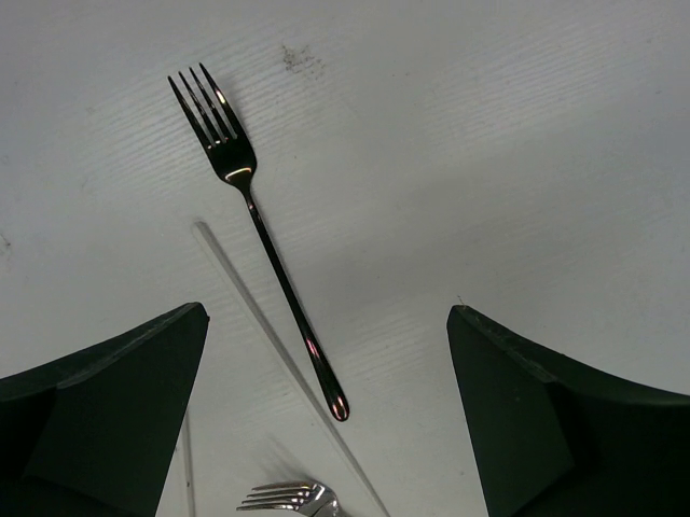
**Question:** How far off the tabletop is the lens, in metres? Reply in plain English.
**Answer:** The lens's height over the tabletop is 0.230 m.

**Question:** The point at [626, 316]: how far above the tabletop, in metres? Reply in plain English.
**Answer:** Relative to the tabletop, the height of the point at [626, 316] is 0.000 m.

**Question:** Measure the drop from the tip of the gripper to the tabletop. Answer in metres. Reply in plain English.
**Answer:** To bring its tips level with the tabletop, the hand must descend 0.090 m.

